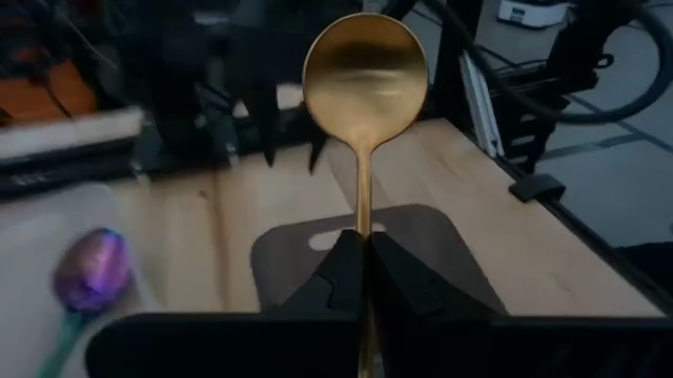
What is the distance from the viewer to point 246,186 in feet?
1.319

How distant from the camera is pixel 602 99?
247.7 centimetres

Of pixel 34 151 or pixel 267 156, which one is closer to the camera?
pixel 267 156

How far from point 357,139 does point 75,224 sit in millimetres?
383

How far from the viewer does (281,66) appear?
0.644ft

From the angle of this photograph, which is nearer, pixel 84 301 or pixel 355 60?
pixel 355 60

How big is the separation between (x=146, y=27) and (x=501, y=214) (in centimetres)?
39.5

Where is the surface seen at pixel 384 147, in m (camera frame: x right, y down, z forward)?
(0.061, -0.061, 0.458)

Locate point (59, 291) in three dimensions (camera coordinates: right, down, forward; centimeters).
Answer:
(-21.8, 7.7, 26.3)

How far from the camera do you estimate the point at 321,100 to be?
11.4 centimetres

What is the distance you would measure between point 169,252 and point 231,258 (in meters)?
0.063

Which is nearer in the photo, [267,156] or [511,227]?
[267,156]

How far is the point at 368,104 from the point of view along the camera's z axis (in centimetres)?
11.4

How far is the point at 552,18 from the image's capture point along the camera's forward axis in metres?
3.335

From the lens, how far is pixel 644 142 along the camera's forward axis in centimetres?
203.6

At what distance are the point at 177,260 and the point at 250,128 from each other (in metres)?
0.205

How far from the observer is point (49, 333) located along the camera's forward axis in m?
0.268

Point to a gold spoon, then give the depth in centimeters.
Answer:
[365,74], 11.5 centimeters
